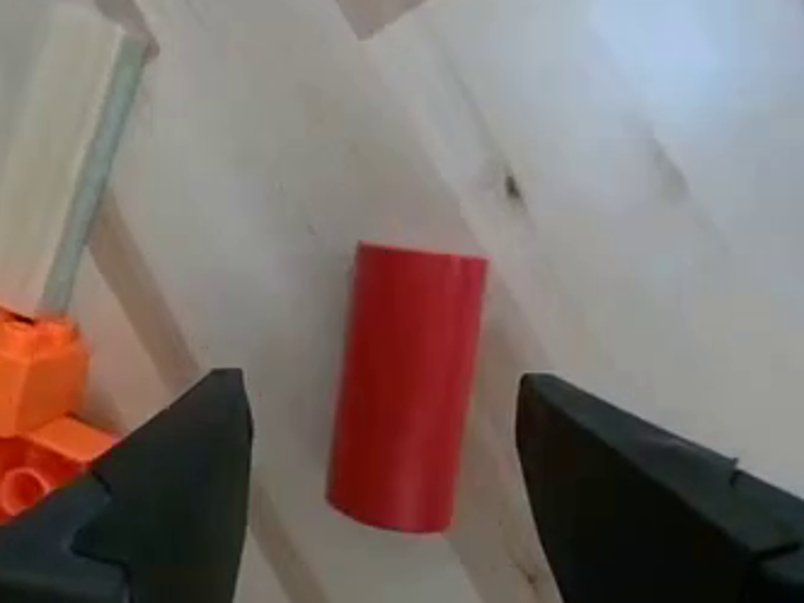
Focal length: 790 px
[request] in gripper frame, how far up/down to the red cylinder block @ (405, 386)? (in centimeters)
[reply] down by 2.5 centimeters
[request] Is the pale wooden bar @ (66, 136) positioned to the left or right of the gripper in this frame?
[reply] left
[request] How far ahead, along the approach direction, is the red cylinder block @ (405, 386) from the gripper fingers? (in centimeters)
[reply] around 5.0 centimeters
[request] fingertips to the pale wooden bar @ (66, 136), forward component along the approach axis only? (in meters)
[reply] around 0.100 meters
